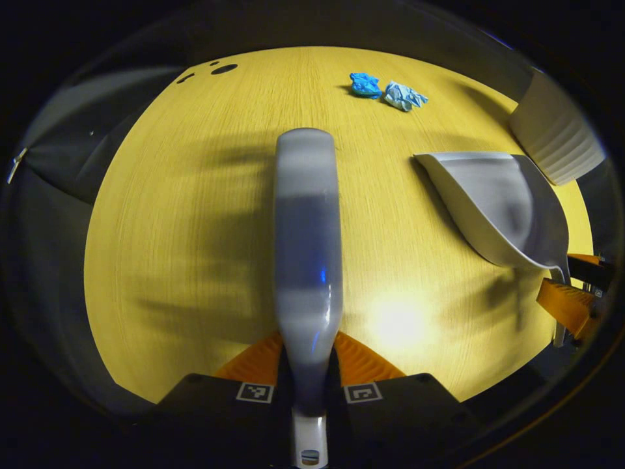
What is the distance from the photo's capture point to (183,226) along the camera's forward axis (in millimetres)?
163

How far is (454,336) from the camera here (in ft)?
0.451

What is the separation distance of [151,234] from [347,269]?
0.617 ft

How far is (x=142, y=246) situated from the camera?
0.514 ft

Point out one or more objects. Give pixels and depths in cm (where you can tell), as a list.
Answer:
- bin (556, 137)
- grey broom (307, 247): 10.8 cm
- dustpan (498, 202)

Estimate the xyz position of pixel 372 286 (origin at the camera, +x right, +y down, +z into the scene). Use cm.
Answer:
(4.7, 4.6, 15.2)

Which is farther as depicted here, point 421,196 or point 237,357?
point 421,196

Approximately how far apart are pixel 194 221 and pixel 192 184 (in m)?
0.045

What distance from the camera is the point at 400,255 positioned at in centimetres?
15.8

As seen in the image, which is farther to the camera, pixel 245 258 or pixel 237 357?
pixel 245 258

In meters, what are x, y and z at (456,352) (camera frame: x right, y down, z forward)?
(0.140, 0.127, 0.133)

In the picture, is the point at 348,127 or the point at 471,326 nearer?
the point at 471,326

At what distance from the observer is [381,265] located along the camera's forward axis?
0.156m

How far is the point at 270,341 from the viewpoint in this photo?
4.44 inches

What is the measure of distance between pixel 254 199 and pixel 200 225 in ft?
0.181

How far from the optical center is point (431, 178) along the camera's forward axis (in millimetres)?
170

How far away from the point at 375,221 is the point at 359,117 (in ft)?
0.472

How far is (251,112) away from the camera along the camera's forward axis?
202mm
